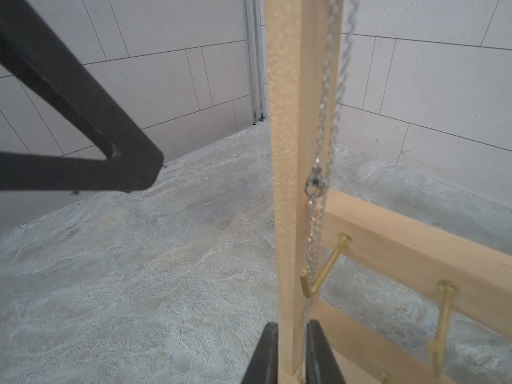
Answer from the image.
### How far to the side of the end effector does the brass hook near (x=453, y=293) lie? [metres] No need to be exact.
0.06 metres right, roughly.

